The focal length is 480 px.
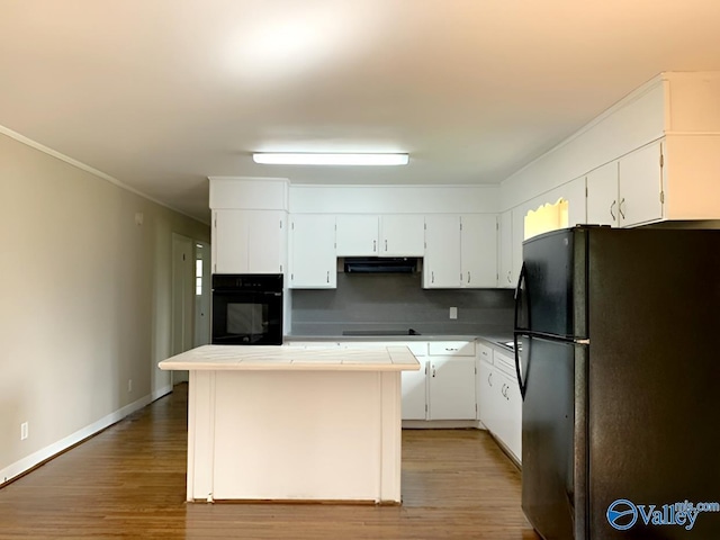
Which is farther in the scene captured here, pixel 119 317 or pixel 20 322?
pixel 119 317

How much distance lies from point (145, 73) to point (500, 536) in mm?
2987

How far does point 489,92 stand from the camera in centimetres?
255

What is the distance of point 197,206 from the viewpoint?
20.0ft

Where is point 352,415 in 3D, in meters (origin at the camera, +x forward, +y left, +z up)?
(2.97, 0.04, -0.89)

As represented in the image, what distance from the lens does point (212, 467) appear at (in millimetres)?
2955

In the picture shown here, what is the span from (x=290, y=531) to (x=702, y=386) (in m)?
2.13

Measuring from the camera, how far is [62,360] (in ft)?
12.7

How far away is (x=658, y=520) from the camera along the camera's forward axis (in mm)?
2117

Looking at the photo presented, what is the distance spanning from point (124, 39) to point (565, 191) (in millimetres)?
2850

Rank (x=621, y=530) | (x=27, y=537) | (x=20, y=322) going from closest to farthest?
1. (x=621, y=530)
2. (x=27, y=537)
3. (x=20, y=322)

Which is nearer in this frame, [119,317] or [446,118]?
[446,118]

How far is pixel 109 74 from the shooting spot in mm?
2354

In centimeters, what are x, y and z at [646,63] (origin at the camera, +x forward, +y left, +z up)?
(223, -132, 95)

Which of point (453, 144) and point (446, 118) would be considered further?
point (453, 144)

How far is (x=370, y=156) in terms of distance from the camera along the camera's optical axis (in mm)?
3629

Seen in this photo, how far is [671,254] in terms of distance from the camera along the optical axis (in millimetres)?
2125

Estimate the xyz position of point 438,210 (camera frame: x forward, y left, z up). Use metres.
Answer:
(4.95, -0.80, 0.60)

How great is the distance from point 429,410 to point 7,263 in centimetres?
358

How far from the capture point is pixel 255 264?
15.0ft

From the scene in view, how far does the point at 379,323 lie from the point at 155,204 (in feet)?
9.78

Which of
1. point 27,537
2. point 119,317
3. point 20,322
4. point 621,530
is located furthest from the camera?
point 119,317

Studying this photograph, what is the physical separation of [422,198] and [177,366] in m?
3.09
